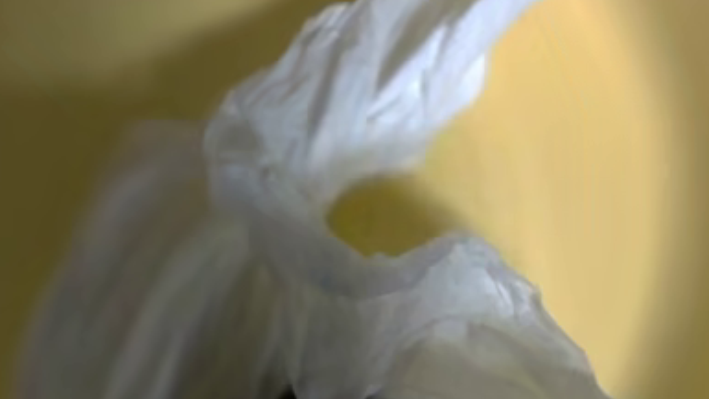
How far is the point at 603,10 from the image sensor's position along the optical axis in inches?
4.51

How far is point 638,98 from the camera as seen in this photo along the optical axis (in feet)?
0.381

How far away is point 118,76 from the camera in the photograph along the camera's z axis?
0.110 meters

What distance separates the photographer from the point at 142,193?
4.30 inches

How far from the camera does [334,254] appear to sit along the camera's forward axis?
4.29 inches

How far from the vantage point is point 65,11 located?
11.0cm

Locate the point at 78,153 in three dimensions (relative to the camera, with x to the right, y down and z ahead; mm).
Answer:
(-52, -9, 109)

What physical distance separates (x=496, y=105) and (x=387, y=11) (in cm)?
2.7

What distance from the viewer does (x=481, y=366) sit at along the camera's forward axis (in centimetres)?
11.6

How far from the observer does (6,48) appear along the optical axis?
0.355 feet

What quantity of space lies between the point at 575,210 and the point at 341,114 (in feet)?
0.159

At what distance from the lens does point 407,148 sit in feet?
0.384

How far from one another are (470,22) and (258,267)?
0.059 metres

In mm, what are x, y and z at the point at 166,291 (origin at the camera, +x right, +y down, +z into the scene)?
(-35, 17, 107)

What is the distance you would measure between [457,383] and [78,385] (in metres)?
0.071

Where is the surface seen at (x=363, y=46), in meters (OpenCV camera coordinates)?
(0.001, -0.028, 0.111)

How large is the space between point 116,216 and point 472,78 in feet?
0.236

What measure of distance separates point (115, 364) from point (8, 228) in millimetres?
33
